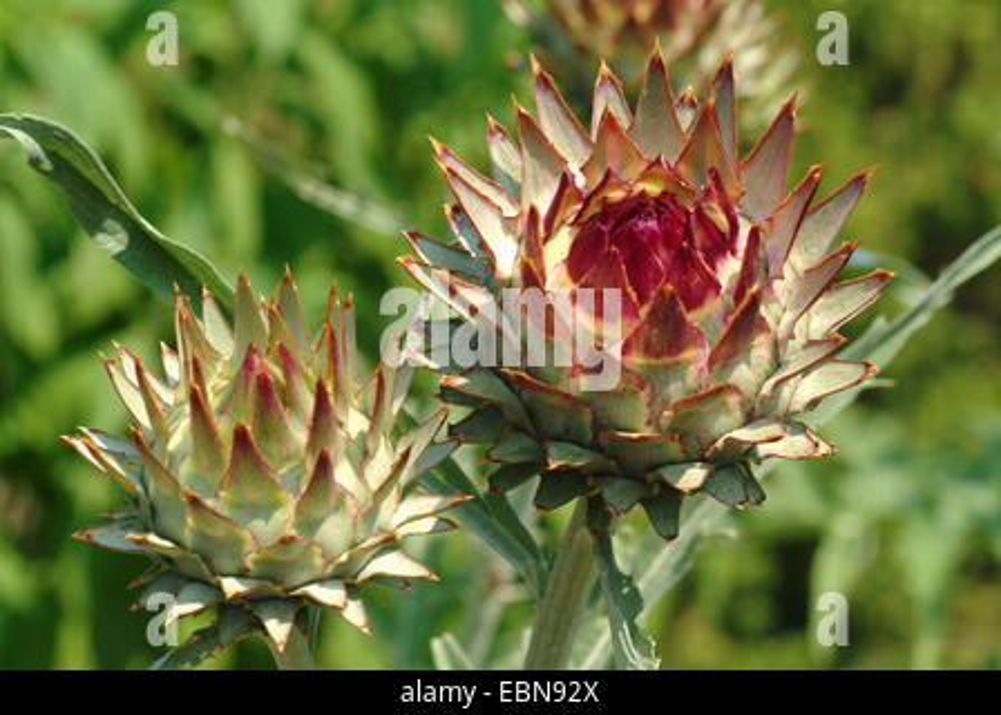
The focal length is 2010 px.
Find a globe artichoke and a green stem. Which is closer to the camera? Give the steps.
Globe artichoke: pixel (671, 289), depth ~ 38.1 cm
Green stem: pixel (564, 597), depth ~ 42.2 cm
Depths: 38.1 < 42.2
Answer: globe artichoke
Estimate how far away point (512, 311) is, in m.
0.391
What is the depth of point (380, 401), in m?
0.396
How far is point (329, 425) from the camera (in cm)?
38.7
